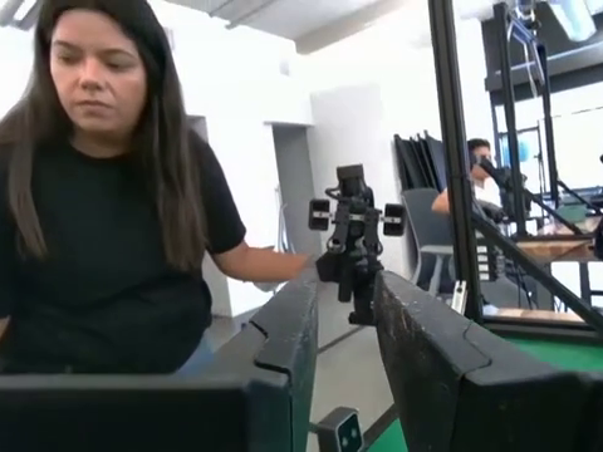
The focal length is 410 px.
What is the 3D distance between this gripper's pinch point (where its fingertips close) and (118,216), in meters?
0.60

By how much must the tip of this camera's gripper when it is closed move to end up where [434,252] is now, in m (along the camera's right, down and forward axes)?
(0.834, 0.154, 2.487)

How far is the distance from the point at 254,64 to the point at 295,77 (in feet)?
1.60

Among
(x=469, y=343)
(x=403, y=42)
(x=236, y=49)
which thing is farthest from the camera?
(x=236, y=49)

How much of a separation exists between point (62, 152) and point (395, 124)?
3396 mm

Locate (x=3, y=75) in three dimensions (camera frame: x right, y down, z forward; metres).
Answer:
(-2.043, -1.030, 2.866)

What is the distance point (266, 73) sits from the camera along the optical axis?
412.7 cm

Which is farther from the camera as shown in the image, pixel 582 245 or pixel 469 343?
pixel 582 245

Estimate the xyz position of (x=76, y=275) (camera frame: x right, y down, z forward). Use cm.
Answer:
(-32.6, 7.2, 60.5)

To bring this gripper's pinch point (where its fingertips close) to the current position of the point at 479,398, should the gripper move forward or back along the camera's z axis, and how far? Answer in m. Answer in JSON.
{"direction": "back", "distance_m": 0.055}

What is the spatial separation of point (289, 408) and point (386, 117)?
3.88 meters

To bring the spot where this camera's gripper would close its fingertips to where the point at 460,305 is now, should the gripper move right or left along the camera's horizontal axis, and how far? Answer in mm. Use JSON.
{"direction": "right", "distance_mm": 282}

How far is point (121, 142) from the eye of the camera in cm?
64.0

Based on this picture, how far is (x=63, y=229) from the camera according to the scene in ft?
1.95

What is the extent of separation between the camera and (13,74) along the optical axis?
2.90m

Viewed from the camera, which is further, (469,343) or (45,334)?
(45,334)

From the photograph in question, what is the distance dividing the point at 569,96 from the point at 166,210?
4.47m

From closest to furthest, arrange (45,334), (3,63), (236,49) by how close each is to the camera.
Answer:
1. (45,334)
2. (3,63)
3. (236,49)

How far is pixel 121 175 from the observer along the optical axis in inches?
25.43

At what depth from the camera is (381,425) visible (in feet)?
1.73

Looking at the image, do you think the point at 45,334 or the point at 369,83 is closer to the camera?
the point at 45,334

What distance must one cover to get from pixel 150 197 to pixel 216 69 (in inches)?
135.57

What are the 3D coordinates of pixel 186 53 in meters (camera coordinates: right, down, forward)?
(-0.993, -1.498, 3.584)

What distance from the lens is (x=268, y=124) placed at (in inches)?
162.16

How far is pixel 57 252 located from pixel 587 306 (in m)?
0.83

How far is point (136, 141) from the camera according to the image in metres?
0.65

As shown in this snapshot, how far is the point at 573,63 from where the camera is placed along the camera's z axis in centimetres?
383.5
